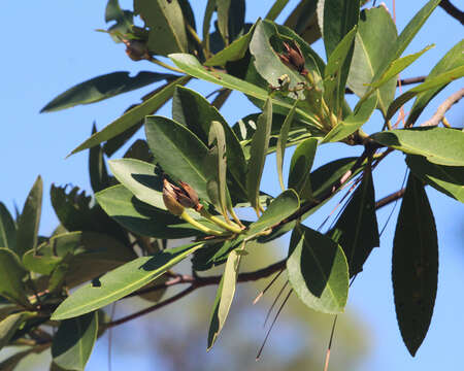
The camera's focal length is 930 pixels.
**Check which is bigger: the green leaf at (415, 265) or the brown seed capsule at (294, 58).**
green leaf

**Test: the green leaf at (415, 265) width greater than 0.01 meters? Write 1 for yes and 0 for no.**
1

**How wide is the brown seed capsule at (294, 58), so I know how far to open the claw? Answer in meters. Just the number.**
0.011

